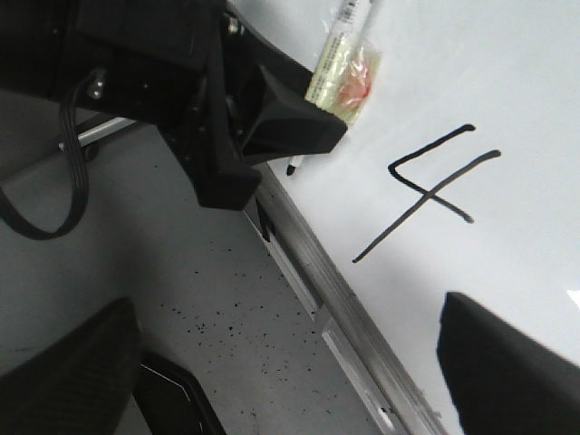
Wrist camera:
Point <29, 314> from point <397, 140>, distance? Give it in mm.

1202 mm

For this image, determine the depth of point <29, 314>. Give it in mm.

1148 mm

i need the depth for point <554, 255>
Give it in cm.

20.9 cm

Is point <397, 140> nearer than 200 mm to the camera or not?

nope

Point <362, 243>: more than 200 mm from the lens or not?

yep

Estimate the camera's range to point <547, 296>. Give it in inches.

8.3 in

